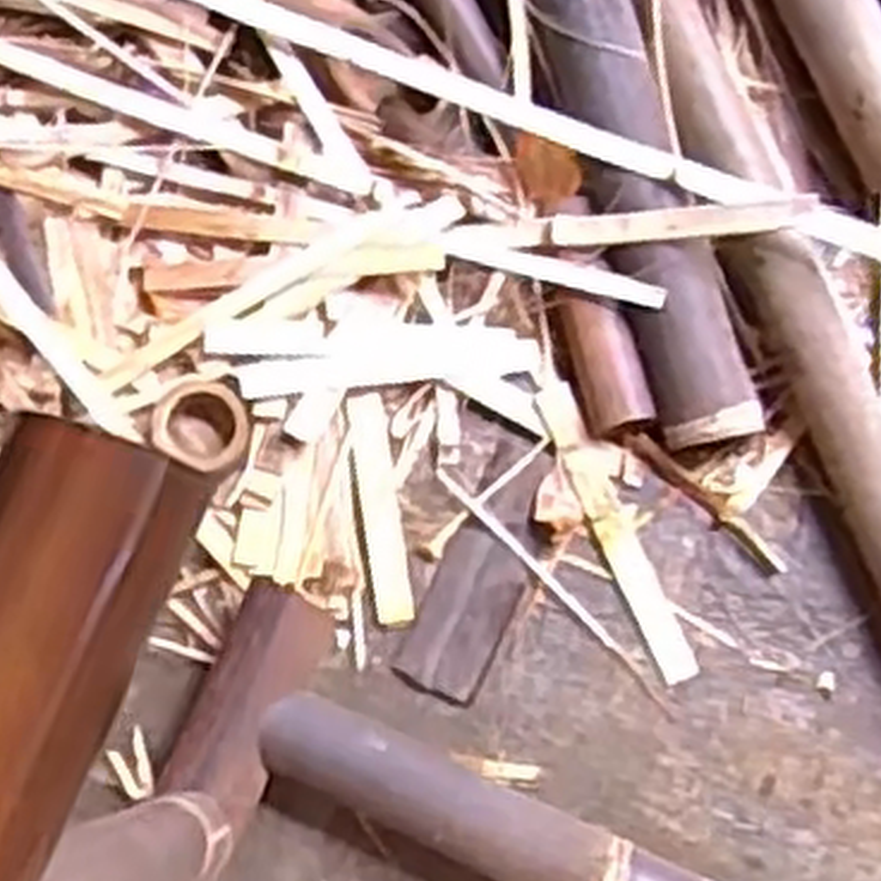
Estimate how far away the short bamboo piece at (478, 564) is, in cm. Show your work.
Edge pixels: (540, 451), (427, 694)
Physical size ~ 23.5 cm
Size in the image = sqrt((540 - 427)**2 + (694 - 451)**2) = 268 px
Focal length ~ 1410 px
Depth = focal length * physical size / size in the image = 1410 * 23.5 / 268 = 123.6 cm
